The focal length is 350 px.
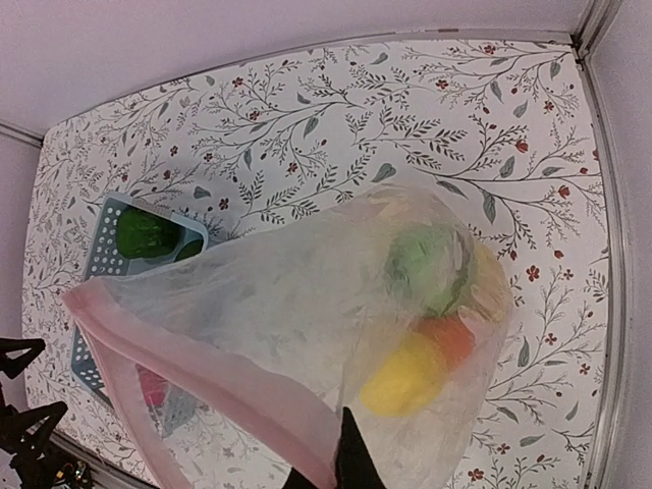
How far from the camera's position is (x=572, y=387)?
12.14 inches

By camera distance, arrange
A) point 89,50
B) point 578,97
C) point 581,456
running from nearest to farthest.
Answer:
point 581,456 < point 578,97 < point 89,50

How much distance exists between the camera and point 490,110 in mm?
374

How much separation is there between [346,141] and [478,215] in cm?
18.2

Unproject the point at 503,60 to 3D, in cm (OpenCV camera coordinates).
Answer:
(23.2, -24.0, 37.5)

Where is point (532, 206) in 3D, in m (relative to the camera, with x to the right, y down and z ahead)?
(0.233, -0.042, 0.349)

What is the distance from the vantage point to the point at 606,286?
1.022ft

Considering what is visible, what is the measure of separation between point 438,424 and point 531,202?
262 millimetres

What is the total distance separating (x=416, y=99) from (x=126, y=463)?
742mm

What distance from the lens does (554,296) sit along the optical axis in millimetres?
330

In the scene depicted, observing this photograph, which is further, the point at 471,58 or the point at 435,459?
the point at 471,58

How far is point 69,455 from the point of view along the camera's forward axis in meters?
0.498

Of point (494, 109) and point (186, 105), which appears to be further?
point (186, 105)

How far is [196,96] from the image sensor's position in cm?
50.1

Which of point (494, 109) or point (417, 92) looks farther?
point (417, 92)

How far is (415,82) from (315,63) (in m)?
0.144

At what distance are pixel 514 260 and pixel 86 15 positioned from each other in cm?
65.6

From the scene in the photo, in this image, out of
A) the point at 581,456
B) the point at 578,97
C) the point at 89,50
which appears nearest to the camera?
the point at 581,456

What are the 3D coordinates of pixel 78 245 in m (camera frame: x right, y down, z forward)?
(-0.472, 0.004, 0.544)

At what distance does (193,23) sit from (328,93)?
9.01 inches

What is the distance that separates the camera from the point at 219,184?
46.3 centimetres

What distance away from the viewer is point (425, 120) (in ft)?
1.297

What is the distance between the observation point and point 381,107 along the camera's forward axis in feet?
1.354
